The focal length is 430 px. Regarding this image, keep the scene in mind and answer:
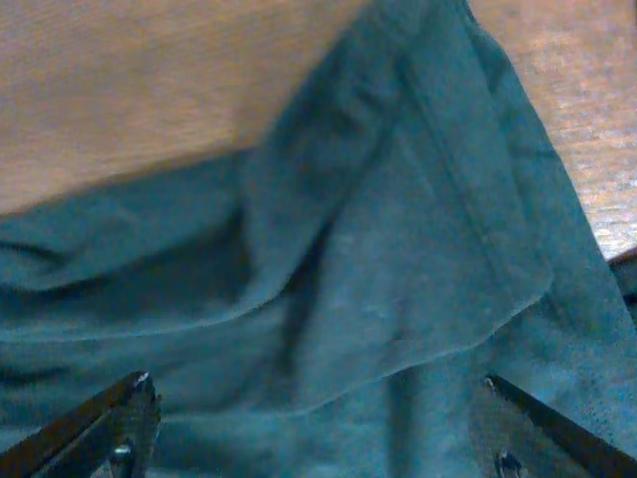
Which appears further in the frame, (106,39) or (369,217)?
(106,39)

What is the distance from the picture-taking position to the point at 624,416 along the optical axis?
0.532 ft

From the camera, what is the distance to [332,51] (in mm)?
168

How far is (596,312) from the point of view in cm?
16.2

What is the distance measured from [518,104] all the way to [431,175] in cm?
3.9

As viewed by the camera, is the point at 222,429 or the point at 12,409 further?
the point at 12,409

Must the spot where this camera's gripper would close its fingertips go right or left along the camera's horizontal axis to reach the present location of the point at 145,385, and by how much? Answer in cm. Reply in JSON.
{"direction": "left", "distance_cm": 3.5}

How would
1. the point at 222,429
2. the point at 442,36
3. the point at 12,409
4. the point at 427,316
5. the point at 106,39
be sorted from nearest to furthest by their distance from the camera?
the point at 442,36 < the point at 427,316 < the point at 106,39 < the point at 222,429 < the point at 12,409

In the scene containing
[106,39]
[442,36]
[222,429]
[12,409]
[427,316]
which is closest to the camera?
[442,36]

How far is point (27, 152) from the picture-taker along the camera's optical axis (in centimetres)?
21.6

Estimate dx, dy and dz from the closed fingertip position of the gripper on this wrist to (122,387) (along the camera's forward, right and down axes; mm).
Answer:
(-13, -36, -6)

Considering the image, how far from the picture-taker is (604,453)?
6.1 cm

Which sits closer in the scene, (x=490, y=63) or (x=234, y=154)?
(x=490, y=63)

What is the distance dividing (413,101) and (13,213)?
21.2cm

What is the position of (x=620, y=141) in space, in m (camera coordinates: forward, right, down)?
(0.153, 0.108, -0.035)

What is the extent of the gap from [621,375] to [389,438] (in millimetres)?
97

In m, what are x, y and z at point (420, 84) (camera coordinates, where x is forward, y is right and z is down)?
(0.154, 0.036, -0.055)

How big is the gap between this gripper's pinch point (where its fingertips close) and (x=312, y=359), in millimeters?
94

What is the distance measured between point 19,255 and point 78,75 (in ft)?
0.33

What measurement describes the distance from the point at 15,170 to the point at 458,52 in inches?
8.69

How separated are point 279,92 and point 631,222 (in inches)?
5.66

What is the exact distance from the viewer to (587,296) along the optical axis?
163 millimetres

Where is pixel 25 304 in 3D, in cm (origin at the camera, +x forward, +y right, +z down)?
(22.1, -15.3, 3.4)

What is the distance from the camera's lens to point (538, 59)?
15.5cm

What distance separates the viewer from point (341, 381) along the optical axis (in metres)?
0.19

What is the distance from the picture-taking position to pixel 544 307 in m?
0.17

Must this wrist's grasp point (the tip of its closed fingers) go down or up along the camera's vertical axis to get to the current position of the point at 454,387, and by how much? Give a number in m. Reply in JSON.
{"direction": "down", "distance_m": 0.028}
